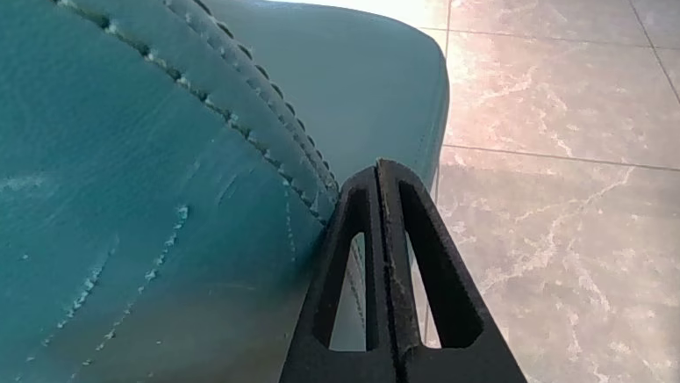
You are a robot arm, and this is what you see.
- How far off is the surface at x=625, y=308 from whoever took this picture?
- About 38.6 inches.
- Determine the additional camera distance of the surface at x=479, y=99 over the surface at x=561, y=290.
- About 18.1 inches.
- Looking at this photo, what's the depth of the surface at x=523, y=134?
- About 53.6 inches.
